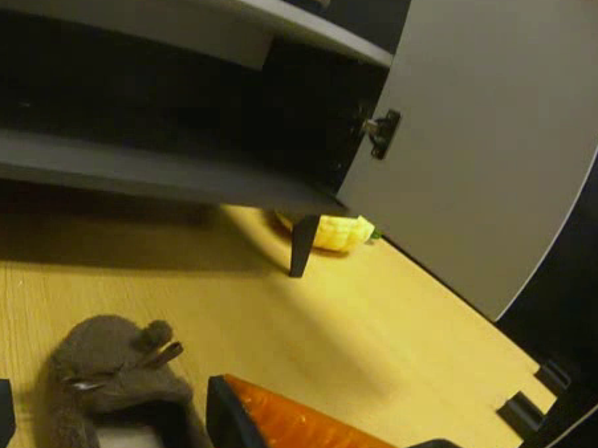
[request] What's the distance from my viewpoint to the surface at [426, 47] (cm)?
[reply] 43.5 cm
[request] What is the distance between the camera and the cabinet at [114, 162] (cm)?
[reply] 32.7 cm
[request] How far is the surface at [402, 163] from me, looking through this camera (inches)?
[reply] 17.1 in
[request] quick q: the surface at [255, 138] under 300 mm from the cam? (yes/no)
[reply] no
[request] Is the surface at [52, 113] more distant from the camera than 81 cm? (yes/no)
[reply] no
